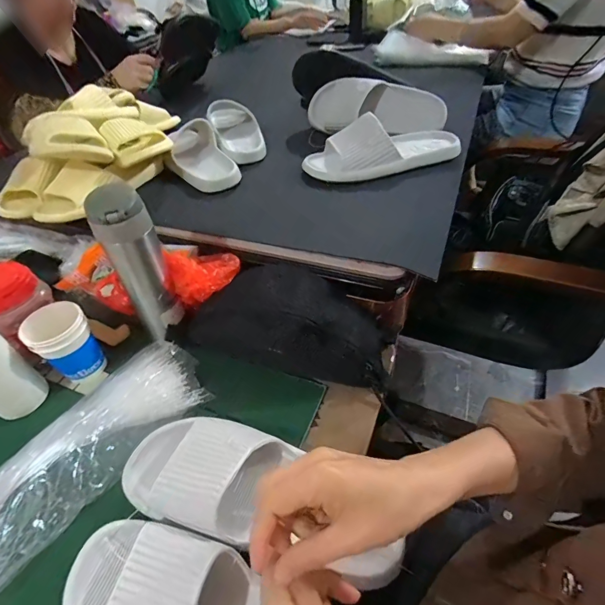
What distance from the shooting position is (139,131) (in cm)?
71.7

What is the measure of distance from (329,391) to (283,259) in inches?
7.72

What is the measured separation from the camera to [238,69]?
1449 mm

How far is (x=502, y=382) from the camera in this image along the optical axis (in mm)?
1256

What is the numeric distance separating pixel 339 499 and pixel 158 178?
69.3 cm

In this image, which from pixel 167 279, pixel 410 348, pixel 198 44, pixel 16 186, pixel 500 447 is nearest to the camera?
pixel 500 447

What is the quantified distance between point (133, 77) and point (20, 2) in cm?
39.3

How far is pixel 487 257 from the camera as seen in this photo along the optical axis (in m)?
0.702

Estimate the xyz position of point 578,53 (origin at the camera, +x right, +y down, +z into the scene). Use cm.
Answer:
(75.4, -68.1, 101.2)

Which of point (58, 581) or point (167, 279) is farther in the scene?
point (167, 279)

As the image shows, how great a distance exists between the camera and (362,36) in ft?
4.544

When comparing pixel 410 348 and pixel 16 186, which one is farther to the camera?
pixel 410 348

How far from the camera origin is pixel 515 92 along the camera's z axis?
1.194 metres

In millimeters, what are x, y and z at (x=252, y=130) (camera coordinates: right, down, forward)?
(-110, -377, 814)

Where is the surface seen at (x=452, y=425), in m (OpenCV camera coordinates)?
(0.462, 0.379, 1.140)

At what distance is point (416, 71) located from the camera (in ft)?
3.772

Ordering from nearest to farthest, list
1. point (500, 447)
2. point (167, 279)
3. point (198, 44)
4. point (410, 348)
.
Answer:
1. point (500, 447)
2. point (167, 279)
3. point (198, 44)
4. point (410, 348)

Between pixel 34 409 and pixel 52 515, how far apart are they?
0.161m

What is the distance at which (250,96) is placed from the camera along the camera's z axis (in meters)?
1.504

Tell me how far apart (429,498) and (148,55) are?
3.910ft

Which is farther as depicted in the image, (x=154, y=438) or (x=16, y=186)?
(x=16, y=186)

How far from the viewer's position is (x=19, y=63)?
3.981 feet

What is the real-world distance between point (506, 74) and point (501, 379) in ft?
3.190
